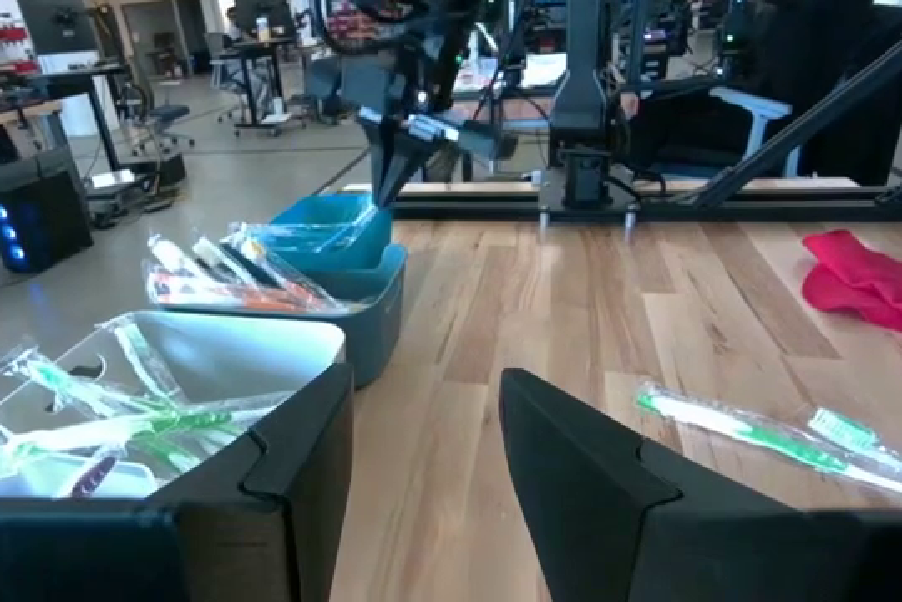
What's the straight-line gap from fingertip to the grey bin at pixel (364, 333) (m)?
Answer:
Approx. 0.308 m
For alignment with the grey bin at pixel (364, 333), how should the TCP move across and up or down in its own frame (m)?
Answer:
Left 0.023 m, then down 0.107 m
